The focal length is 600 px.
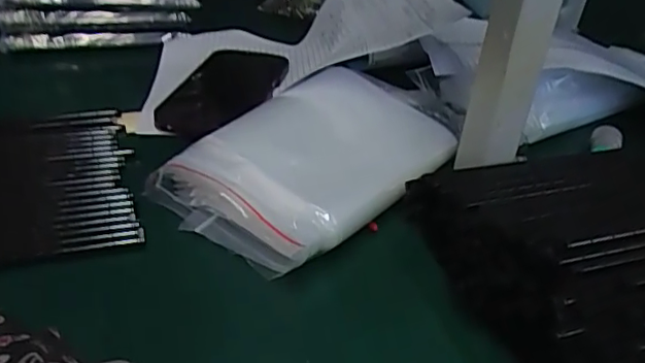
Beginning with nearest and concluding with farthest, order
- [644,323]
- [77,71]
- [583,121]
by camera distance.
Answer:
1. [644,323]
2. [583,121]
3. [77,71]

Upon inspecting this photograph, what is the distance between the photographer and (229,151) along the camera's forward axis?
40.3 centimetres

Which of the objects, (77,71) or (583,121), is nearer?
(583,121)

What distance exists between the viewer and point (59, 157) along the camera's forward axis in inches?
17.74

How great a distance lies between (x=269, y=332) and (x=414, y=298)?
0.091 m

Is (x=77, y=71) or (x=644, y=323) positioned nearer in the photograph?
(x=644, y=323)

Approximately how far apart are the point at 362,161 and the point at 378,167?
1.2 centimetres

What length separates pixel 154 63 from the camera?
2.035 feet

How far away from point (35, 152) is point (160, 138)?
0.091 metres

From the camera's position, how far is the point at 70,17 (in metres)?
0.615

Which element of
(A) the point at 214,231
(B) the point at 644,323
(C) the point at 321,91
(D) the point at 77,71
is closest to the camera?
(B) the point at 644,323

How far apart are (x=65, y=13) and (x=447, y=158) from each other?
41.0 centimetres

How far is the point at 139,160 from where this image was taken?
461mm

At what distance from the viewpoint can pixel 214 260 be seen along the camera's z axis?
371 millimetres

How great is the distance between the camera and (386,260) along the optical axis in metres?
0.400

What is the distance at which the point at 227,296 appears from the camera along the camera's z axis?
36.0cm

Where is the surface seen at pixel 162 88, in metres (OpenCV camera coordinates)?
(-0.164, -0.095, 0.617)

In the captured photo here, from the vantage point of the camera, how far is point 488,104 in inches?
16.46

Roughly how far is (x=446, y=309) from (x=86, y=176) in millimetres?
268

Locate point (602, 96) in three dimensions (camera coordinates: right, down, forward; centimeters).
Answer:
(26.1, -7.9, 56.4)

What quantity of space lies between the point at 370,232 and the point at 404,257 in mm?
31

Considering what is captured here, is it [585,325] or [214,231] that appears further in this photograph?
[214,231]

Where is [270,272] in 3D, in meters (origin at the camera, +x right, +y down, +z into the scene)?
(-0.031, 0.055, 0.363)
